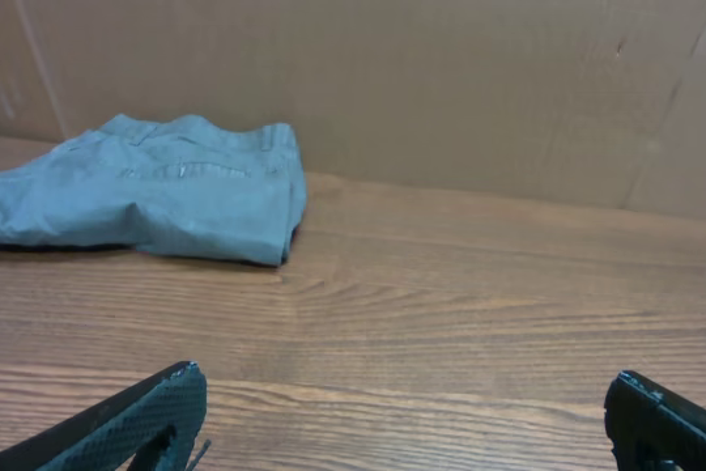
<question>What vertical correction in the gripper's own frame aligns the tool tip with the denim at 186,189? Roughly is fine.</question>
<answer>It's 7 centimeters down in the gripper's frame.</answer>
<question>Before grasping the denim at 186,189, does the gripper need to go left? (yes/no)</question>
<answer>Yes</answer>
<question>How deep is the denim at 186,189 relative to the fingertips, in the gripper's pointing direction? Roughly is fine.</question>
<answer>I'd say 33 centimeters.</answer>
